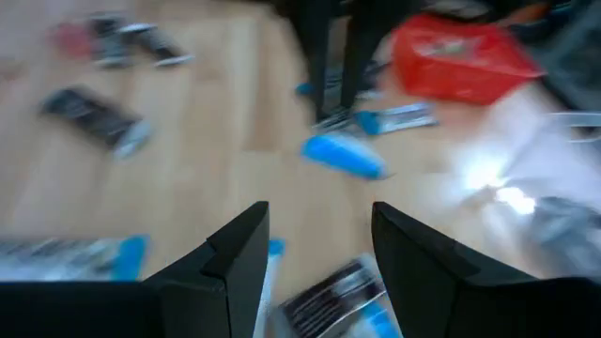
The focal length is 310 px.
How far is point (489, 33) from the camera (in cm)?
40.8
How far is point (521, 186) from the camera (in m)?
0.301
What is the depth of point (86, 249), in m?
0.177
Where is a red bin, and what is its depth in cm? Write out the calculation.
Position in the image: (470, 76)
Opposite edges: (393, 50), (542, 72)
Span in pixels = √((542 - 393)² + (72 - 50)²) = 151 px
Physical span ≈ 16.6 cm
Depth = focal length · physical span / span in pixels = 310 · 16.6 / 151 = 34.1 cm
